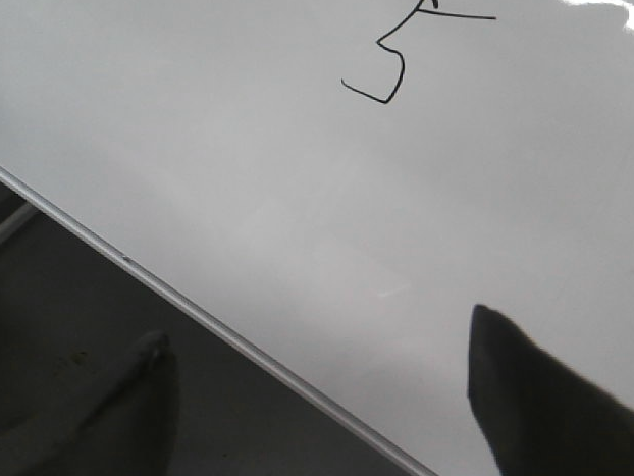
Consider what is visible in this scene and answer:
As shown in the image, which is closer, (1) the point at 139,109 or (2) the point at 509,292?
(2) the point at 509,292

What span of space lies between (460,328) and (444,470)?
0.455 feet

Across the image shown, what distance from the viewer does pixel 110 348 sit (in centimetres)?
118.8

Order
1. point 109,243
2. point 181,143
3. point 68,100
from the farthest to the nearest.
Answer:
1. point 109,243
2. point 68,100
3. point 181,143

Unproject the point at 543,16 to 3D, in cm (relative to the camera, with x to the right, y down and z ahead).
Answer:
(12.8, -12.5, 28.4)

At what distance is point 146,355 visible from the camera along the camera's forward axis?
3.93 inches

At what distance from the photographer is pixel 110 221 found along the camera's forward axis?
0.510 metres

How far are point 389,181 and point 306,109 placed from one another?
0.083 meters

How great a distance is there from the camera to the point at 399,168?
358 mm

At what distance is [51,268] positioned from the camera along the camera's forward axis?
49.74 inches

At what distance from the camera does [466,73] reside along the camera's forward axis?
0.314 meters

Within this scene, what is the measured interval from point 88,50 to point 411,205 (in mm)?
314

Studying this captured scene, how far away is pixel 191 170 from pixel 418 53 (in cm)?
22.0

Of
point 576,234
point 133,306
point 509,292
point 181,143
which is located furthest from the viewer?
point 133,306

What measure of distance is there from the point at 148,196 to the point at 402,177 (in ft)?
0.816

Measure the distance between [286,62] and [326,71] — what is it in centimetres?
3.2

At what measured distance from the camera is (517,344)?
0.327 ft

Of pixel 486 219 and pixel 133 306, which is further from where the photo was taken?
pixel 133 306

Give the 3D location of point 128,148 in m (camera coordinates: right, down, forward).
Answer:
(-0.173, -0.083, 0.463)

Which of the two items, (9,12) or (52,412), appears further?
(9,12)

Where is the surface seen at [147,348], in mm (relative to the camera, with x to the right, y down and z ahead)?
(-34, 22, 103)

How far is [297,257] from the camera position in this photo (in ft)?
1.394

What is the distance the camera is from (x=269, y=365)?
18.91 inches
